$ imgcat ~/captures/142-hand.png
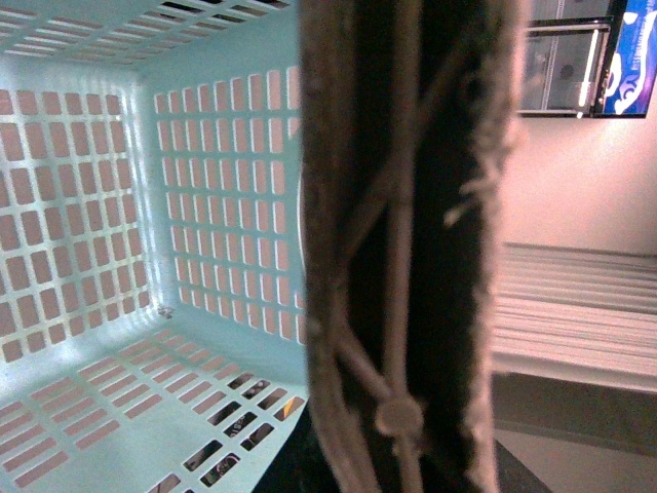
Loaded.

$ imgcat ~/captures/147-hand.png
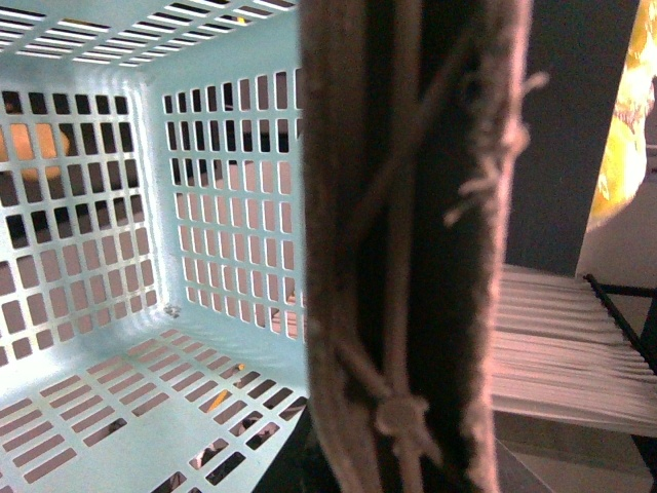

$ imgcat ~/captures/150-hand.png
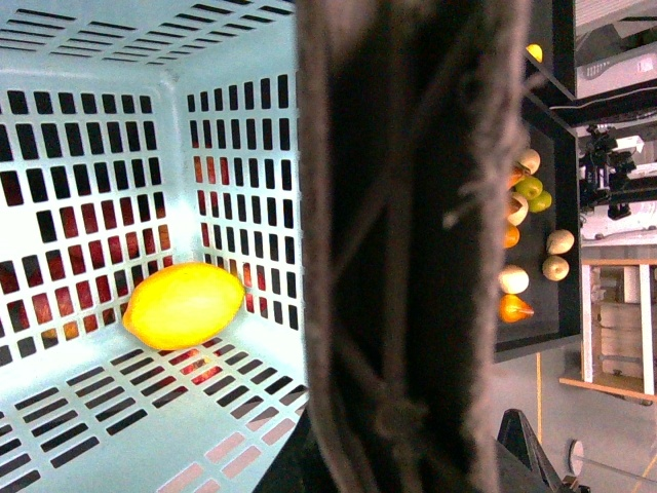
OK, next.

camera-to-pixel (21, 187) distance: 10 in.
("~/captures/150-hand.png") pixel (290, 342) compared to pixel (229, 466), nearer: Pixel (229, 466).
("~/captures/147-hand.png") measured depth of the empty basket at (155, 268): 14 in.
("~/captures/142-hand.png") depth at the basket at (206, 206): 12 in.
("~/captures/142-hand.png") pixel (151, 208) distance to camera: 13 in.
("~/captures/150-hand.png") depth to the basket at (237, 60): 10 in.
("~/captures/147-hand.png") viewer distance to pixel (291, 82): 10 in.
